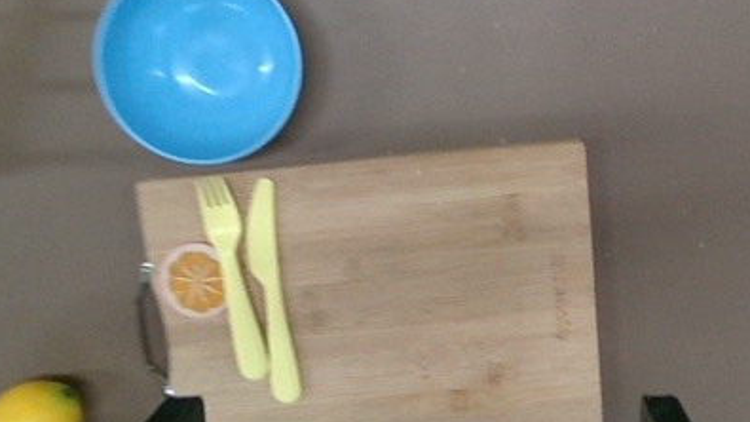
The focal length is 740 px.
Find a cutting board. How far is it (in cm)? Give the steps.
Pixel: (437, 268)
Edges: (165, 329), (593, 288)
Span in pixels = sqrt((593 - 165)**2 + (329 - 288)**2) = 430 px
Physical span ~ 32.1 cm
Distance = focal length * physical span / span in pixels = 740 * 32.1 / 430 = 55.2 cm
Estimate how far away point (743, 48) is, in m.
0.549
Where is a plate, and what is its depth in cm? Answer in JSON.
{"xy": [196, 48], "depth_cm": 51.9}
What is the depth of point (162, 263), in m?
0.540
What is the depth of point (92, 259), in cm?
55.4
